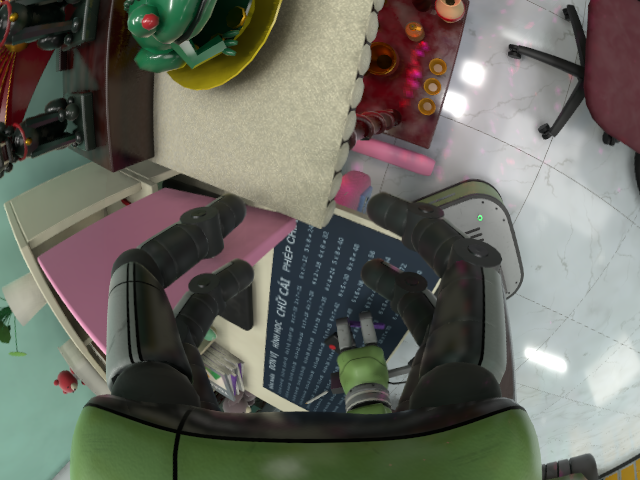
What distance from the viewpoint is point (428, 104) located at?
79.0cm

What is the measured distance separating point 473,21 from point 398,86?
43.1cm

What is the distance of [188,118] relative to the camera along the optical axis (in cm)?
29.2

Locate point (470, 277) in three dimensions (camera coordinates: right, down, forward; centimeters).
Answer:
(4.0, 1.0, 6.6)

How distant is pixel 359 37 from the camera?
182 millimetres

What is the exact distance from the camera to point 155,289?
0.208ft

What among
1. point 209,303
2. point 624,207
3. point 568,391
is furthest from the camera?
point 568,391

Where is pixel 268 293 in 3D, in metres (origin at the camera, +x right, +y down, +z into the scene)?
(-0.113, 0.117, 0.589)

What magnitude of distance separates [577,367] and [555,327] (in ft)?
1.585

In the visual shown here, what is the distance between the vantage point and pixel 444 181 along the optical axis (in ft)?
3.361

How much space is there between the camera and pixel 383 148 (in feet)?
3.294

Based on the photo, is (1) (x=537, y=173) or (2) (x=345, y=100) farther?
(1) (x=537, y=173)

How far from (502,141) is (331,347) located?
0.950 m

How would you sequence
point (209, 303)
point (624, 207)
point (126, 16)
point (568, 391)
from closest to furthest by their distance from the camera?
point (209, 303) → point (126, 16) → point (624, 207) → point (568, 391)

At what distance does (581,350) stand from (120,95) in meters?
2.112

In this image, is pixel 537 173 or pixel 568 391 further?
pixel 568 391

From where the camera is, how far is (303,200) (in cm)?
27.9

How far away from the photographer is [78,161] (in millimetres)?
456

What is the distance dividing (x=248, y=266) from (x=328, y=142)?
15.0 centimetres

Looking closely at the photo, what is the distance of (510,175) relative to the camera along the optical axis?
0.887 m

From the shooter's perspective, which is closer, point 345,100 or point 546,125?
point 345,100

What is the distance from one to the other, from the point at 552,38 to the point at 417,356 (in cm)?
122.4

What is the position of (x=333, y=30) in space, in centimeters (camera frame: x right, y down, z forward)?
(1.1, -17.7, 18.6)
